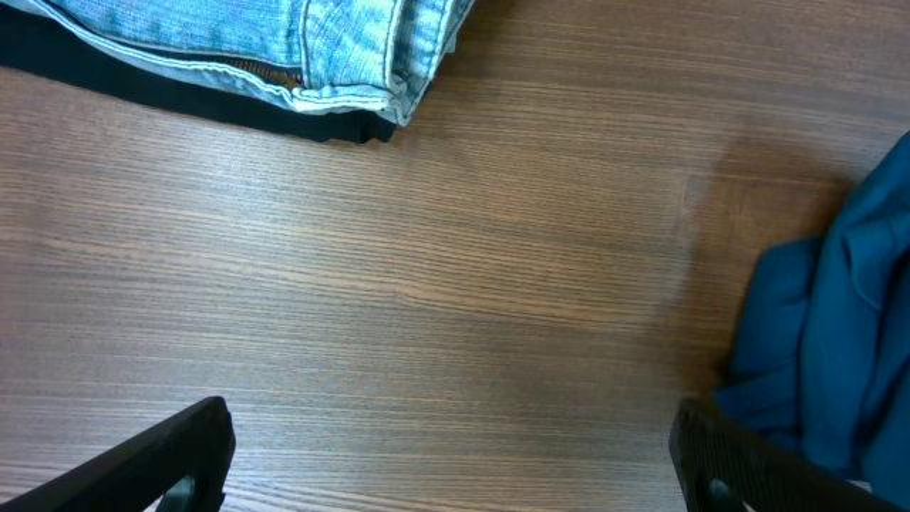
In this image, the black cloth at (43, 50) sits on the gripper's left.
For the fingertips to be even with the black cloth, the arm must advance 18.8 centimeters.
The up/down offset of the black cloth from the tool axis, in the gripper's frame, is 6.4 centimeters up.
